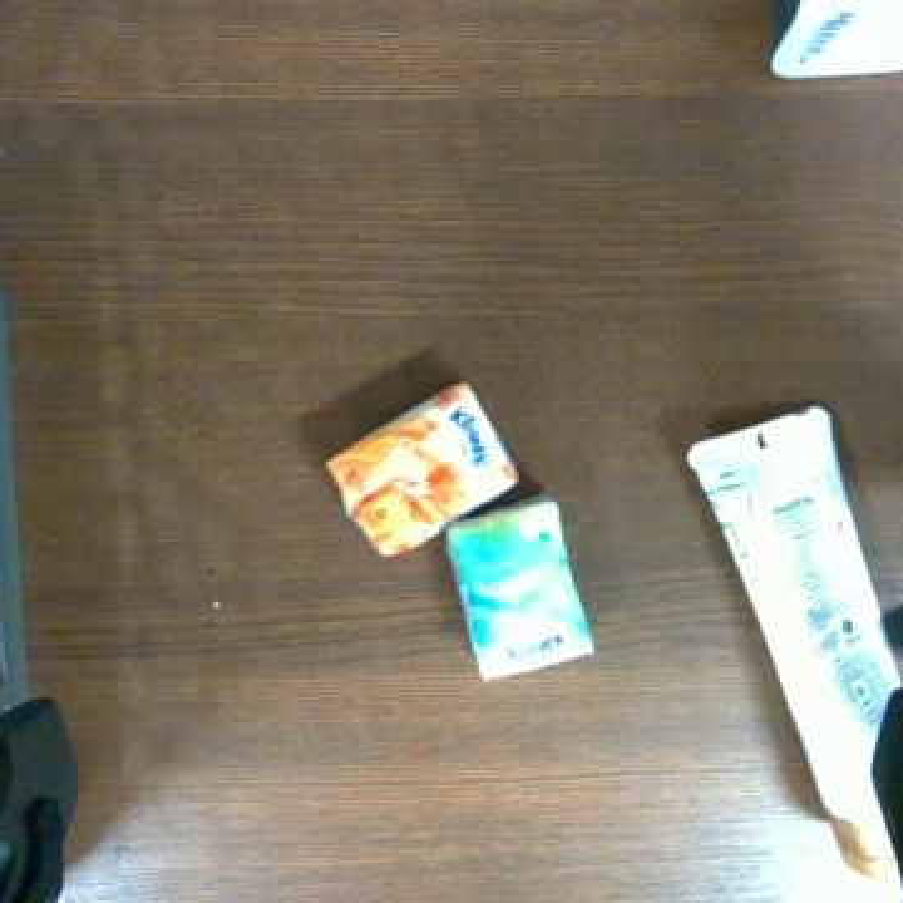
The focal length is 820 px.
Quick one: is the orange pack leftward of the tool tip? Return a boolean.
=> True
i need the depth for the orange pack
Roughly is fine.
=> Roughly 37 cm
